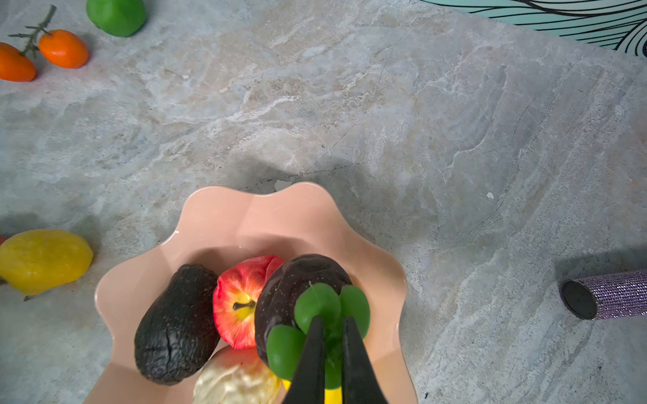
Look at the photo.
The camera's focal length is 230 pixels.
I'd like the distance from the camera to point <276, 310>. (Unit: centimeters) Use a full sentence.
Measured from the camera, point <276, 310> is 10.7 cm away.

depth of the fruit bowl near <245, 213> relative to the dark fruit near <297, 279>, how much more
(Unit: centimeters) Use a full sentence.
How much farther the fruit bowl near <245, 213> is than the dark fruit near <297, 279> from the camera: 10.0 cm.

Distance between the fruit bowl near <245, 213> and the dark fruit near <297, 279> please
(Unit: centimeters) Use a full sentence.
The distance from the fruit bowl near <245, 213> to the dark fruit near <297, 279> is 12.2 cm.

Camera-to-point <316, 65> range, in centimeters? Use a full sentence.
Looking through the camera, point <316, 65> is about 30.3 cm away.

